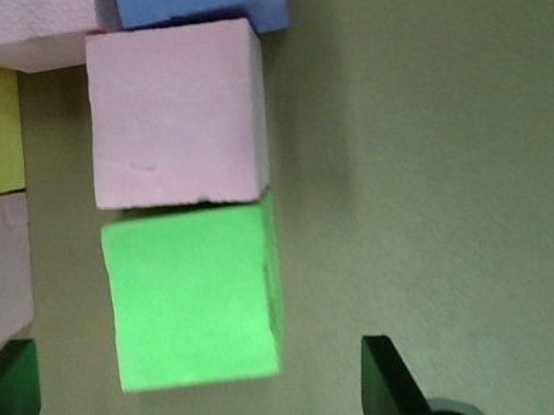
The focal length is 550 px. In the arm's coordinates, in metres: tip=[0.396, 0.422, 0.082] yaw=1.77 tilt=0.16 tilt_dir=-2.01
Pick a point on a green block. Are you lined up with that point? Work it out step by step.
Green block: pixel (194, 275)
Where the gripper would land: (216, 313)
Offset right in the picture ≈ -0.009 m
Offset up in the picture ≈ 0.013 m
Picture right, in the arm's axes = (cos(yaw), sin(yaw)) = (cos(1.77), sin(1.77)) = (-0.198, 0.980)
Picture up, in the arm's axes = (-sin(yaw), cos(yaw)) = (-0.980, -0.198)
Move = offset right · picture right + offset up · picture up = -0.009 · (-0.198, 0.980) + 0.013 · (-0.980, -0.198) = (-0.011, -0.011) m
New position = tip + move = (0.396, 0.422) + (-0.011, -0.011) = (0.385, 0.411) m
Length of the move = √((-0.011)² + (-0.011)²) = 0.016 m
Lined up (within 0.02 m)? 0.016 < 0.02, so yes
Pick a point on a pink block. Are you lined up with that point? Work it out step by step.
Pink block: pixel (174, 94)
Where the gripper would land: (216, 313)
Offset right in the picture ≈ -0.014 m
Offset up in the picture ≈ 0.077 m
Picture right, in the arm's axes = (cos(yaw), sin(yaw)) = (cos(1.77), sin(1.77)) = (-0.198, 0.980)
Picture up, in the arm's axes = (-sin(yaw), cos(yaw)) = (-0.980, -0.198)
Move = offset right · picture right + offset up · picture up = -0.014 · (-0.198, 0.980) + 0.077 · (-0.980, -0.198) = (-0.073, -0.029) m
New position = tip + move = (0.396, 0.422) + (-0.073, -0.029) = (0.323, 0.393) m
Length of the move = √((-0.073)² + (-0.029)²) = 0.079 m
Lined up (within 0.02 m)? 0.079 ≥ 0.02, so no
